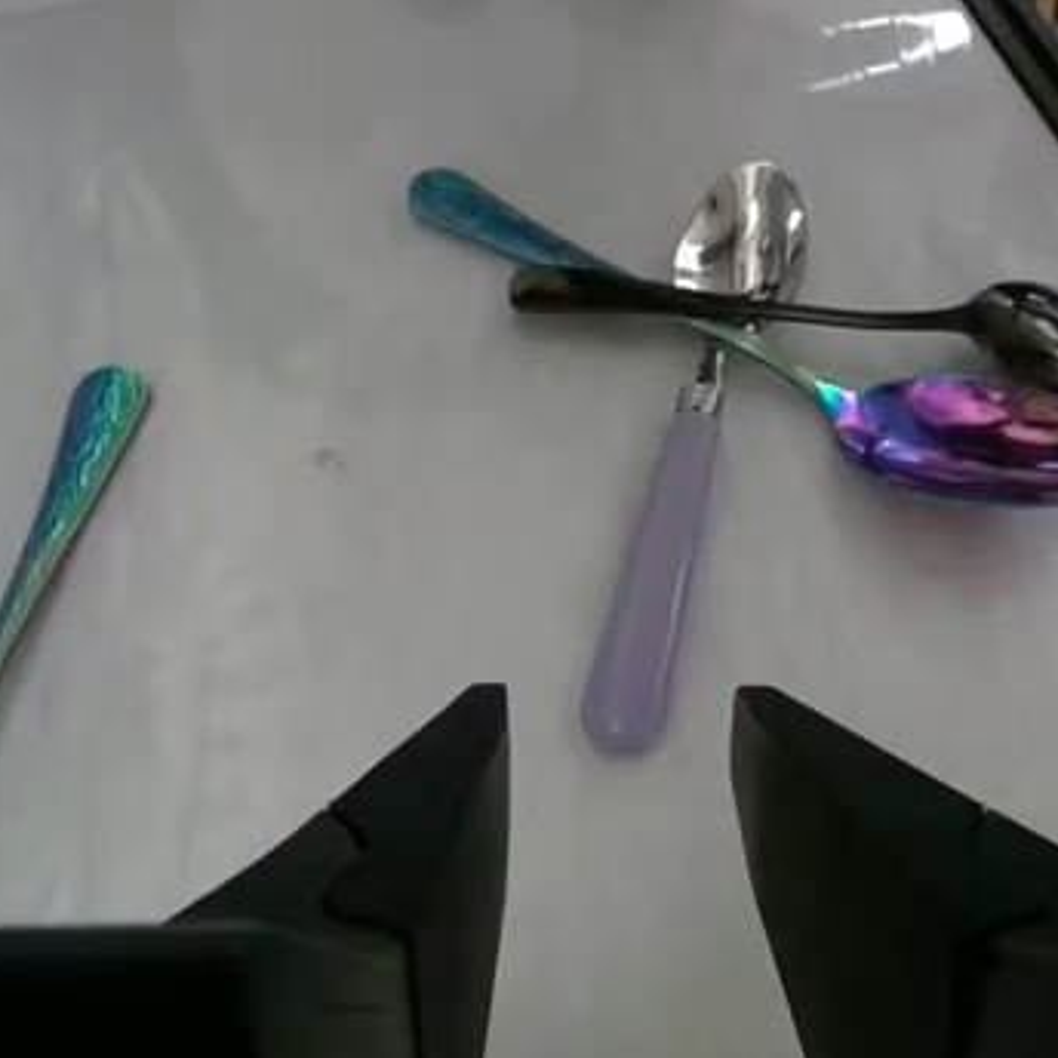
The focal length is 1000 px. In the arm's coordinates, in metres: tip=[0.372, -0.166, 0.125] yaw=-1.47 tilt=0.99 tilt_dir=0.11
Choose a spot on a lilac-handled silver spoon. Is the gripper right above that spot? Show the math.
Lilac-handled silver spoon: at (665, 564)
Going straight down, the gripper lands at: (586, 1004)
Gap right in the image ~ 0.022 m
Gap up in the image ~ 0.100 m
Image right, in the arm's axes = (cos(yaw), sin(yaw)) = (cos(-1.47), sin(-1.47)) = (0.101, -0.995)
Image up, in the arm's axes = (-sin(yaw), cos(yaw)) = (0.995, 0.101)
Move = gap right * image right + gap up * image up = 0.022 * (0.101, -0.995) + 0.100 * (0.995, 0.101) = (0.102, -0.012) m
Target = tip + move = (0.372, -0.166) + (0.102, -0.012) = (0.474, -0.178) m
Distance to move = sqrt(0.102**2 + (-0.012)**2) = 0.103 m
Lined up (within 0.02 m)? 0.103 >= 0.02, so no
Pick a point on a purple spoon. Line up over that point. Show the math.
Purple spoon: at (982, 435)
Going straight down, the gripper lands at: (586, 1004)
Gap right in the image ~ 0.097 m
Gap up in the image ~ 0.116 m
Image right, in the arm's axes = (cos(yaw), sin(yaw)) = (cos(-1.47), sin(-1.47)) = (0.101, -0.995)
Image up, in the arm's axes = (-sin(yaw), cos(yaw)) = (0.995, 0.101)
Move = gap right * image right + gap up * image up = 0.097 * (0.101, -0.995) + 0.116 * (0.995, 0.101) = (0.125, -0.085) m
Target = tip + move = (0.372, -0.166) + (0.125, -0.085) = (0.497, -0.251) m
Distance to move = sqrt(0.125**2 + (-0.085)**2) = 0.151 m
Lined up before moving (within 0.02 m)? 0.151 >= 0.02, so no
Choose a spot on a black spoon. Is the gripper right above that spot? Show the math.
Black spoon: at (844, 309)
Going straight down, the gripper lands at: (586, 1004)
Gap right in the image ~ 0.077 m
Gap up in the image ~ 0.175 m
Image right, in the arm's axes = (cos(yaw), sin(yaw)) = (cos(-1.47), sin(-1.47)) = (0.101, -0.995)
Image up, in the arm's axes = (-sin(yaw), cos(yaw)) = (0.995, 0.101)
Move = gap right * image right + gap up * image up = 0.077 * (0.101, -0.995) + 0.175 * (0.995, 0.101) = (0.182, -0.059) m
Target = tip + move = (0.372, -0.166) + (0.182, -0.059) = (0.554, -0.225) m
Distance to move = sqrt(0.182**2 + (-0.059)**2) = 0.191 m
Lined up (within 0.02 m)? 0.191 >= 0.02, so no
